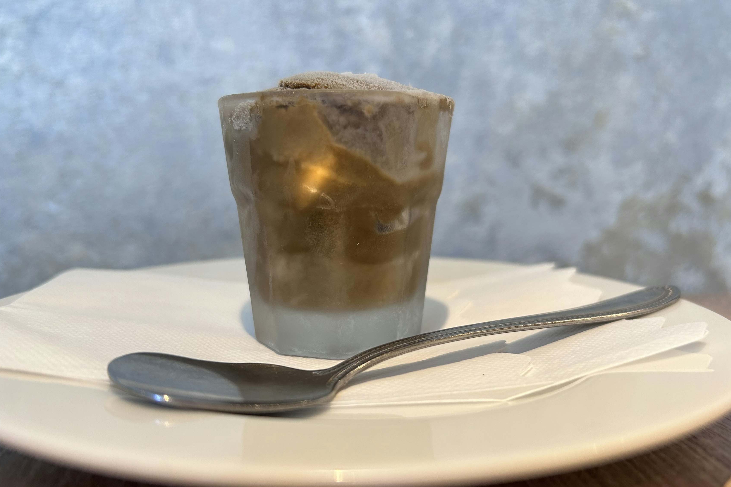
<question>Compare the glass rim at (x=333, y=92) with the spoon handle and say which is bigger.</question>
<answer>The spoon handle.</answer>
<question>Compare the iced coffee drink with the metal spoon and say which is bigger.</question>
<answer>The metal spoon.</answer>
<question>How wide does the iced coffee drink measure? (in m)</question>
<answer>~0.055 m.</answer>
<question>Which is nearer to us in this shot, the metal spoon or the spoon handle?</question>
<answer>The metal spoon.</answer>
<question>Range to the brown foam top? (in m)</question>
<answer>~0.187 m.</answer>
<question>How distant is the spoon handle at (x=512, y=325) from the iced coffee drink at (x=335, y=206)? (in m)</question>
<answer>~0.057 m.</answer>
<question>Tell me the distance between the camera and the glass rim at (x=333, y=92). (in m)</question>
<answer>~0.177 m.</answer>
